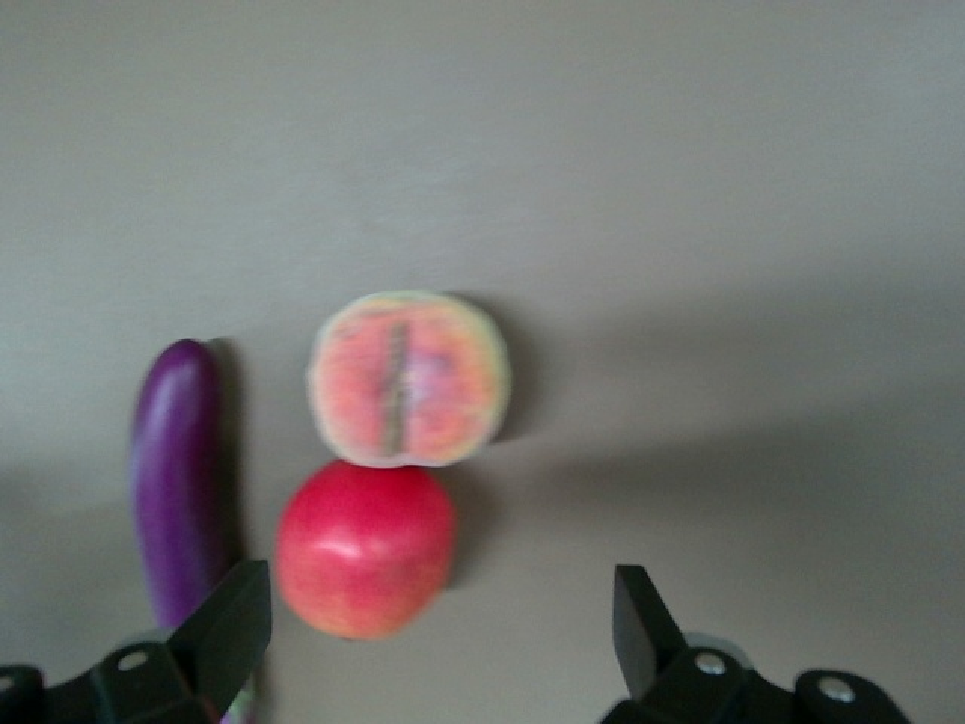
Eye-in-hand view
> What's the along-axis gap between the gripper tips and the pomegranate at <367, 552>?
6.2 cm
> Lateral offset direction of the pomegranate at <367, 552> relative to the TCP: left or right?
left
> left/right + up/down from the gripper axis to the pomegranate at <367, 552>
left 3.5 cm and down 2.1 cm
